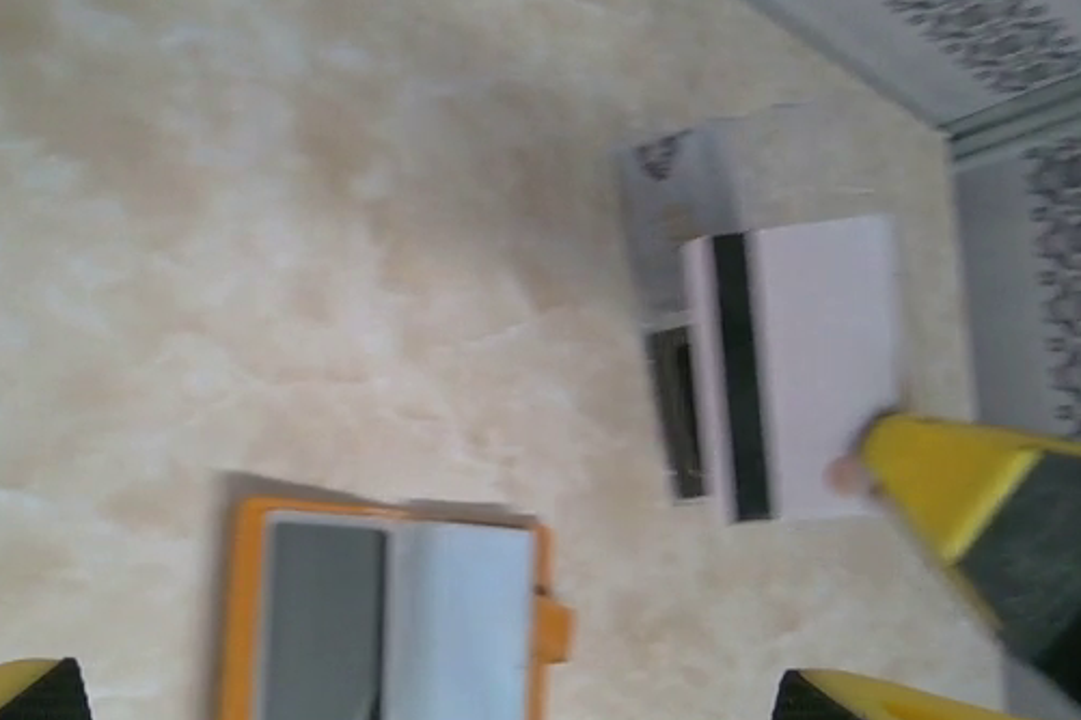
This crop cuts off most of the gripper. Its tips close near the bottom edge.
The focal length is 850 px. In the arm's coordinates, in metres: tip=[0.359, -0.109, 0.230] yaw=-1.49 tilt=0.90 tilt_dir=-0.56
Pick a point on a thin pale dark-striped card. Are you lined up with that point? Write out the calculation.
Thin pale dark-striped card: at (808, 365)
Where the gripper would land if lowered straight down: (10, 625)
Offset right in the image ≈ 0.171 m
Offset up in the image ≈ 0.075 m
Image right, in the arm's axes = (cos(yaw), sin(yaw)) = (cos(-1.49), sin(-1.49)) = (0.081, -0.997)
Image up, in the arm's axes = (-sin(yaw), cos(yaw)) = (0.997, 0.081)
Move = offset right * image right + offset up * image up = 0.171 * (0.081, -0.997) + 0.075 * (0.997, 0.081) = (0.089, -0.164) m
Goal = tip + move = (0.359, -0.109) + (0.089, -0.164) = (0.448, -0.273) m
Distance to move = sqrt(0.089^2 + (-0.164)^2) = 0.187 m
Lined up (within 0.02 m)? 0.187 >= 0.02, so no
